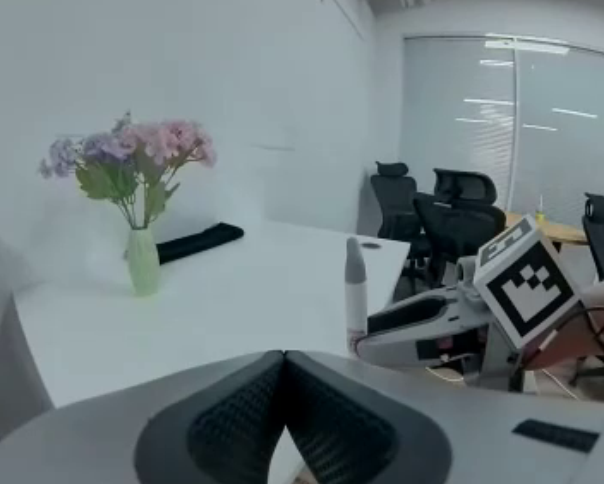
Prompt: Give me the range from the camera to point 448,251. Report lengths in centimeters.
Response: 127.0 cm

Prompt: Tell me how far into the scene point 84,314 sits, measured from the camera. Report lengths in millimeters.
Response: 331 mm

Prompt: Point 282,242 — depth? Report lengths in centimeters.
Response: 78.8 cm

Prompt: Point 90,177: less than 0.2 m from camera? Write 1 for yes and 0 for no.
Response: 0

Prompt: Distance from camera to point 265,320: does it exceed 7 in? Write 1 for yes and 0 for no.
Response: 1

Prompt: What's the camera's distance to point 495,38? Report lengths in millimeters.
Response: 1595 mm

